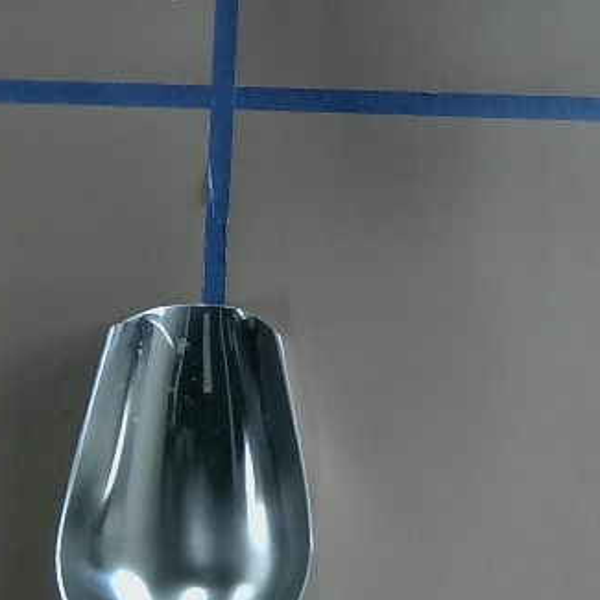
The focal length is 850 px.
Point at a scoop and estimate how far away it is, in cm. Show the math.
Pixel: (183, 545)
Endpoints: (59, 527), (305, 580)
Span in pixels = √((305 − 59)² + (580 − 527)²) = 252 px
Real span ≈ 9.8 cm
Depth = focal length × real span / span in pixels = 850 × 9.8 / 252 = 33.1 cm
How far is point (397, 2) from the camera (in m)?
0.369
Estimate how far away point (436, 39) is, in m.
0.369
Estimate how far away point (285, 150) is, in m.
0.370
